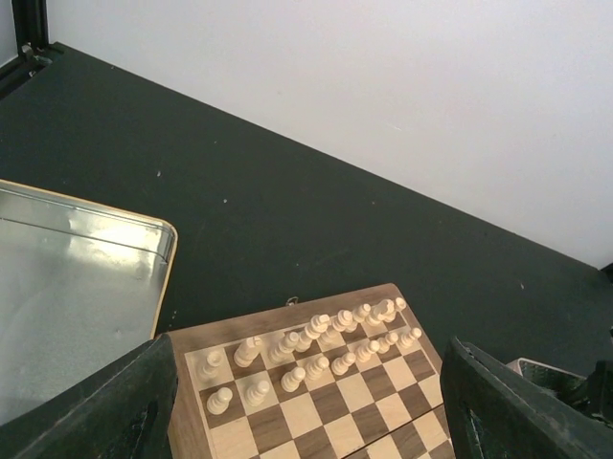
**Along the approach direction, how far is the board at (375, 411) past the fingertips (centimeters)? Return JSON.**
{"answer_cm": 17.0}

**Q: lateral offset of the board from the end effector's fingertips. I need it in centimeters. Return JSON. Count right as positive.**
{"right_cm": 6.0}

